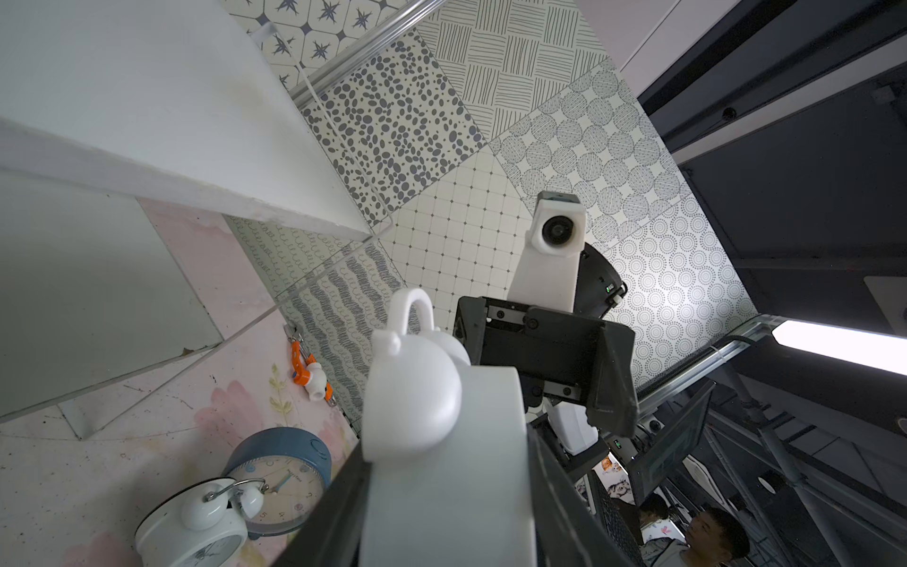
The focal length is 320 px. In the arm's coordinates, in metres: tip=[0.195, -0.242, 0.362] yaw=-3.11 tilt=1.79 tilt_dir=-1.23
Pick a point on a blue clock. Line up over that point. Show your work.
Blue clock: at (281, 455)
Going straight down, the gripper lands at: (447, 455)
Gap right in the picture ≈ 0.023 m, ignoring height (the point only appears left of the landing spot because of the viewpoint)
Gap up in the picture ≈ 0.254 m
Picture right, in the arm's axes = (cos(yaw), sin(yaw)) = (cos(-3.11), sin(-3.11)) = (-1.000, -0.032)
Picture up, in the arm's axes = (-sin(yaw), cos(yaw)) = (0.032, -1.000)
Move = gap right × picture right + gap up × picture up = 0.023 × (-1.000, -0.032) + 0.254 × (0.032, -1.000) = (-0.015, -0.255) m
Goal = tip + move = (0.195, -0.242) + (-0.015, -0.255) = (0.180, -0.497) m
Distance to move = √((-0.015)² + (-0.255)²) = 0.255 m
Lined up to begin with (within 0.02 m)? 0.255 ≥ 0.02, so no
